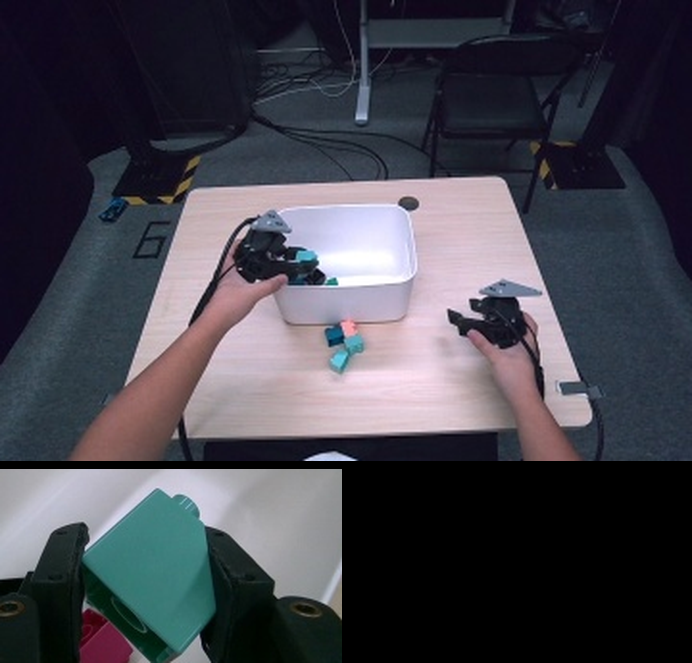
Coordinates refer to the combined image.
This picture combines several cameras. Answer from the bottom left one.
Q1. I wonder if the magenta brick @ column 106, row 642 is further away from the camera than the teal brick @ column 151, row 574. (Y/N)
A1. Y.

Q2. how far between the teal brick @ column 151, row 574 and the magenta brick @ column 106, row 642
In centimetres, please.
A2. Roughly 13.2 cm.

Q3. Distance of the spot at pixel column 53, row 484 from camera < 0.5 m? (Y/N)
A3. Y.

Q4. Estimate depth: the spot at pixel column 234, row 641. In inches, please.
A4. Roughly 3.3 in.

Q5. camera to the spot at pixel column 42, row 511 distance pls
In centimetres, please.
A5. Roughly 26.4 cm.

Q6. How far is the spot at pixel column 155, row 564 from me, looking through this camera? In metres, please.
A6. Roughly 0.091 m.

